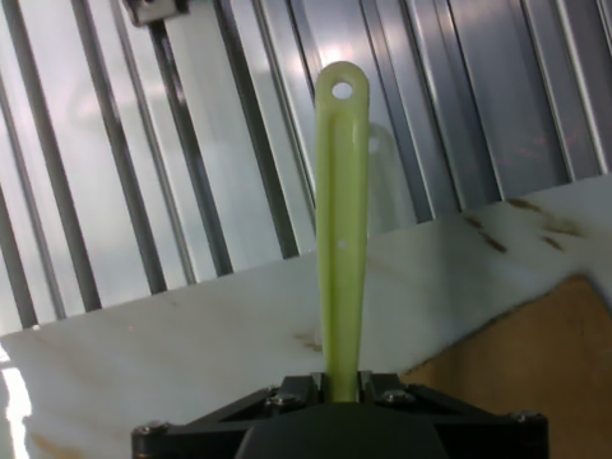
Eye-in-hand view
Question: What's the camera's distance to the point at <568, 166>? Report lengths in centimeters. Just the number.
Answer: 31.1

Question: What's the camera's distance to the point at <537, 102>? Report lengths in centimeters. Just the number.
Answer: 31.2

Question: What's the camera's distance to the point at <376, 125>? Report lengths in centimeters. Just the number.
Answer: 32.4

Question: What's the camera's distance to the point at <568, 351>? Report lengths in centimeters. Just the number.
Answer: 30.8

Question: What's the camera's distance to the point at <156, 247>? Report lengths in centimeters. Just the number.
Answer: 34.2

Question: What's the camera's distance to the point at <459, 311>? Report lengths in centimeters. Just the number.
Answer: 31.9

